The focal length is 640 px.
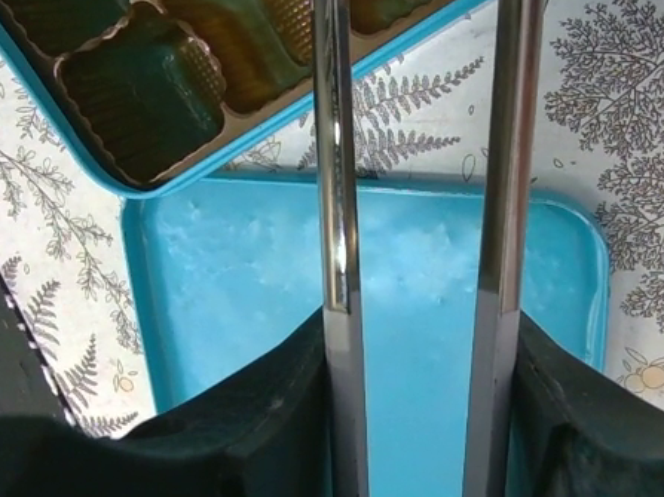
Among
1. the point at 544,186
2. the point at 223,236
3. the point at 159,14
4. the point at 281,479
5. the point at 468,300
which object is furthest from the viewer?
the point at 223,236

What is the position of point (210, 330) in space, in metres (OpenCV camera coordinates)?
(-0.050, 0.034, 0.282)

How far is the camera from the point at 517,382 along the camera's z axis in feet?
0.312

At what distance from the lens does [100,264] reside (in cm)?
29.1

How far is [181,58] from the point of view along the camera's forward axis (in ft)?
0.676

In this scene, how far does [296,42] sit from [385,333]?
0.376 ft

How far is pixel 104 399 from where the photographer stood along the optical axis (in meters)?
0.324

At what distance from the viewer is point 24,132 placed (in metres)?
0.275

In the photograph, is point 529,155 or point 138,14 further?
point 138,14

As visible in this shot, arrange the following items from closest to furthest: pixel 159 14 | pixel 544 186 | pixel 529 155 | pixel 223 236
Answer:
pixel 529 155 → pixel 159 14 → pixel 544 186 → pixel 223 236

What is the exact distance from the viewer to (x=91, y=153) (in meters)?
0.200

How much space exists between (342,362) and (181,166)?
10.8cm

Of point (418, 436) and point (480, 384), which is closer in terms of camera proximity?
point (480, 384)

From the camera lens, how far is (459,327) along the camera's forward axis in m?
0.241

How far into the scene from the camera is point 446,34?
20.4 centimetres

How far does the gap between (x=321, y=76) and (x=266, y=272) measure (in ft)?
0.566

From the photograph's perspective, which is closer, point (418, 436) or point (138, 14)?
point (138, 14)

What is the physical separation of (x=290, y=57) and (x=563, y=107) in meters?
0.089

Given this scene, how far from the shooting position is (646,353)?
0.224 m

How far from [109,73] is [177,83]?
20 mm

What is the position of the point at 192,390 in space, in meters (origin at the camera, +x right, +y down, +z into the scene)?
(-0.061, 0.063, 0.300)

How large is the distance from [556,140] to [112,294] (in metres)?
0.199

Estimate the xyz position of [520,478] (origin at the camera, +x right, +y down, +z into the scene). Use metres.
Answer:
(0.028, 0.034, 0.093)
